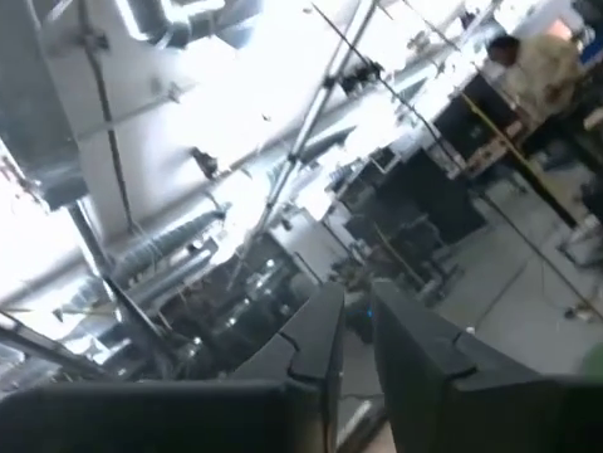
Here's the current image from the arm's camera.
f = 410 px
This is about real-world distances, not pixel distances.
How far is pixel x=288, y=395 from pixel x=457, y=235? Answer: 5.99 m.
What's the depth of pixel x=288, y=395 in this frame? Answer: 0.03 m.
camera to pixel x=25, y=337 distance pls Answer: 3.45 m.
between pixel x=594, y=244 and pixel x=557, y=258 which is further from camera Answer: Pixel x=557, y=258.
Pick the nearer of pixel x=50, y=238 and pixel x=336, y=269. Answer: Pixel x=50, y=238.
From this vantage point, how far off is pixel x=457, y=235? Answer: 5.61 m.
